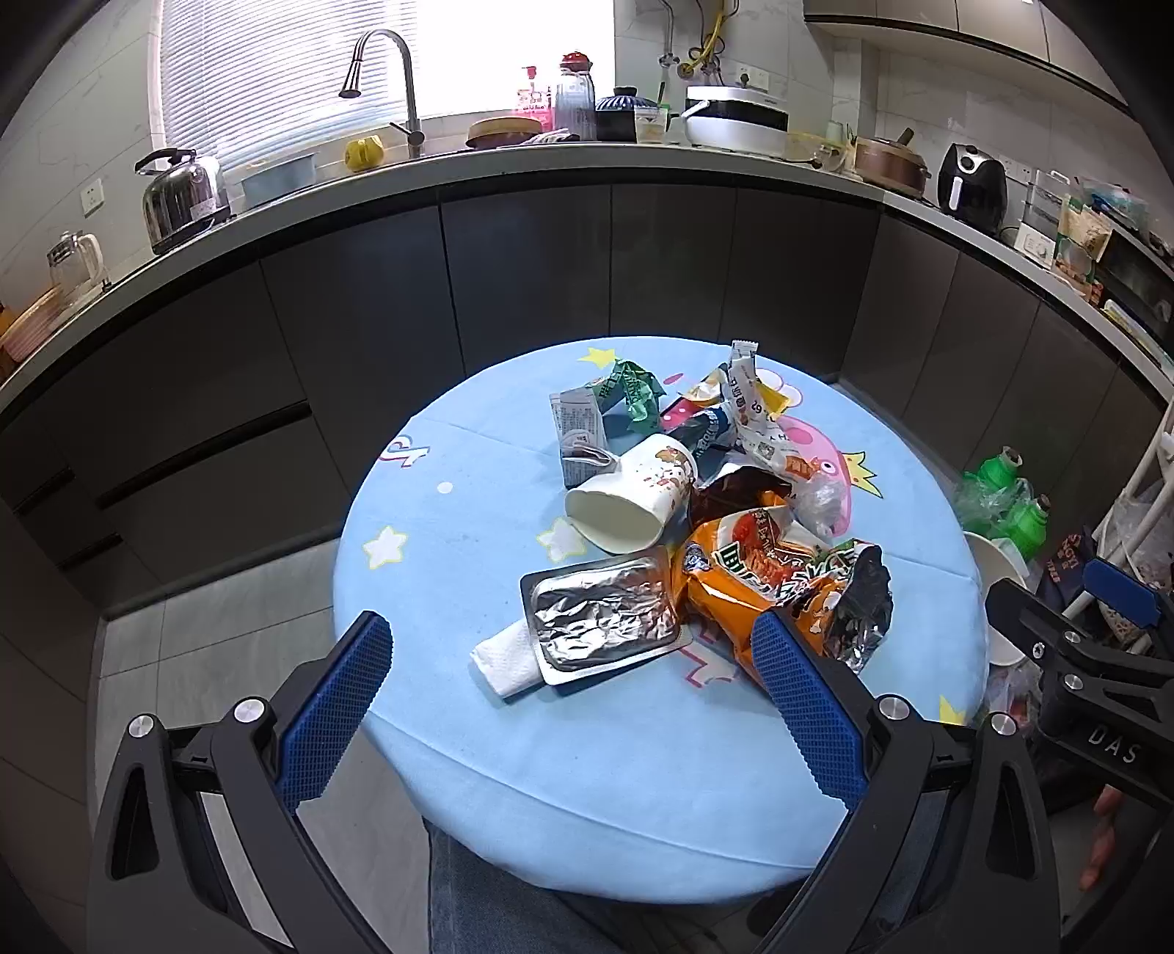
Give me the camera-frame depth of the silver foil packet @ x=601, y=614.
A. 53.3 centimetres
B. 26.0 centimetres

B.

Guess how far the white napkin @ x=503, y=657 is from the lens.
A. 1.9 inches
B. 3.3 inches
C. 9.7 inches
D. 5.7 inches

C.

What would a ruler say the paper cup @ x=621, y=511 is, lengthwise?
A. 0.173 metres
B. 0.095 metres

B.

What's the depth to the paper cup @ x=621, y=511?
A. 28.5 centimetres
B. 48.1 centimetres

A.

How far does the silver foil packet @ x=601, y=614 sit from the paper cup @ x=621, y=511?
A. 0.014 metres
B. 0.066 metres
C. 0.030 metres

B.

